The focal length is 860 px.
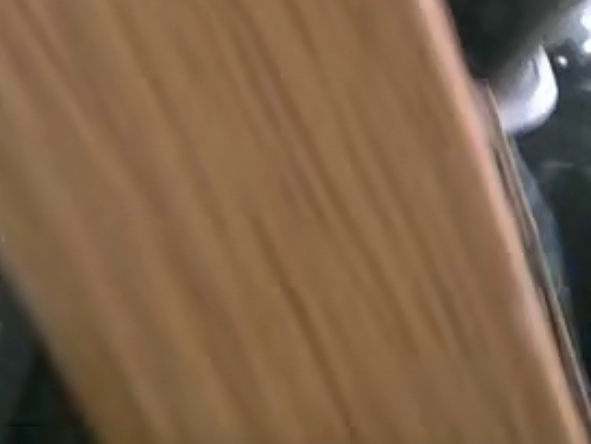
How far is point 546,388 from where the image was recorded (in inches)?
2.53

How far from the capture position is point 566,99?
311mm

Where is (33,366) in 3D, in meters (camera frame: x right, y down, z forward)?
(-0.021, 0.011, 0.070)

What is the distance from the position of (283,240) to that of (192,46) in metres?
0.014

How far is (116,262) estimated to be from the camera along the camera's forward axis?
5.9 centimetres

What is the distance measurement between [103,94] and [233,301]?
0.054 feet

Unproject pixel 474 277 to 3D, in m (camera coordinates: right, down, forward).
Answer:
(0.012, 0.004, 0.060)

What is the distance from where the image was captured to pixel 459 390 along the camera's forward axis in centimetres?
6.2

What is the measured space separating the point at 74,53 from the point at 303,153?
0.016 metres

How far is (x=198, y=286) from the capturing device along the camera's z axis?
5.9cm

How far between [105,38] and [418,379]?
0.032 meters

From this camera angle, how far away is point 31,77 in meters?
0.056

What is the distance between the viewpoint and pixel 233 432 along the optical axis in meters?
0.063

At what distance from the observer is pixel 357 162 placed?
0.057 metres

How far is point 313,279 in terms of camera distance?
0.059 meters

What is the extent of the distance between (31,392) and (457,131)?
0.039 m

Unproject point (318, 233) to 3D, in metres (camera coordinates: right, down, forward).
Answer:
(0.002, 0.001, 0.058)
